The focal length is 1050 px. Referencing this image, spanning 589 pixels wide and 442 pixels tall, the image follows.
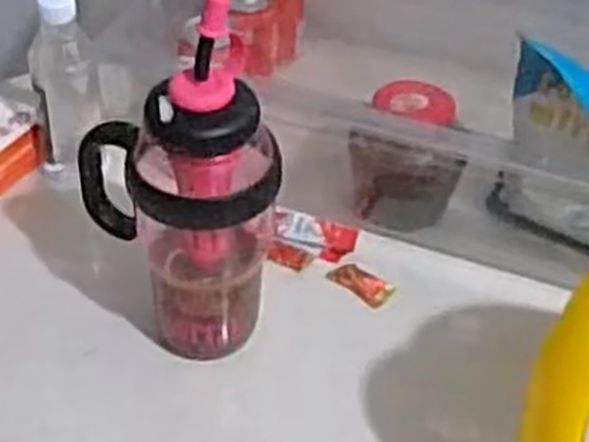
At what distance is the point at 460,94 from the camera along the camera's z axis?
109.6 centimetres

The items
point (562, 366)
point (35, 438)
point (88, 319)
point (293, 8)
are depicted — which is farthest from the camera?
point (293, 8)

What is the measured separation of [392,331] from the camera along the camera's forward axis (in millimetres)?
865

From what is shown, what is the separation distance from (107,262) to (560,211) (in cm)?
43.0

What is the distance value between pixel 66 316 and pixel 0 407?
0.311 feet

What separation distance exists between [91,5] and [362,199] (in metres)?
0.453

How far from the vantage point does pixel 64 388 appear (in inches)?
32.51

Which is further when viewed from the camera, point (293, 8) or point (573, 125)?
point (293, 8)

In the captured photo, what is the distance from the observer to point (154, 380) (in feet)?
2.752

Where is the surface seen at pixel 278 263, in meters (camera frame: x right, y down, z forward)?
(-0.014, 0.037, 0.919)

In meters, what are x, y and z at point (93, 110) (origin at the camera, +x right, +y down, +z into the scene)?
(-0.178, -0.098, 0.925)

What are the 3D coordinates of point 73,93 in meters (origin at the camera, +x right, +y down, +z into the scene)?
(-0.191, -0.110, 0.907)

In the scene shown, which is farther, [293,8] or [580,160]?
[293,8]

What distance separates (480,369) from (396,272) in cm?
12.4

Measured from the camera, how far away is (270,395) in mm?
833

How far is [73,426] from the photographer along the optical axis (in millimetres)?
802

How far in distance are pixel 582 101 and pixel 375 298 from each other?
235 mm

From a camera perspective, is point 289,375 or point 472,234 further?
point 472,234

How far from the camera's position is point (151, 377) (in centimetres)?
83.8

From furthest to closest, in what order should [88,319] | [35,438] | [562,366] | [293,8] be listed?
[293,8] > [88,319] > [35,438] > [562,366]

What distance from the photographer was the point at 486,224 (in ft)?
3.133

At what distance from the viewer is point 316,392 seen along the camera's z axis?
0.834m

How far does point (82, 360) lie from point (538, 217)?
0.411 metres
